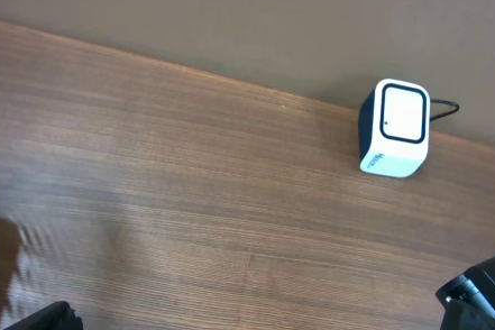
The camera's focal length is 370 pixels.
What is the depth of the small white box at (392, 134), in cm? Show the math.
Physical size ≈ 14.1 cm
Edge pixels: (391, 176), (395, 80)
Size in the image = √((395 − 391)² + (176 − 80)²) = 96 px
Distance = focal length × physical size / size in the image = 370 × 14.1 / 96 = 54.3 cm
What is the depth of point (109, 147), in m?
0.487
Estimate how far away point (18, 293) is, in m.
0.390
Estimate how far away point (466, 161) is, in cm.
61.4
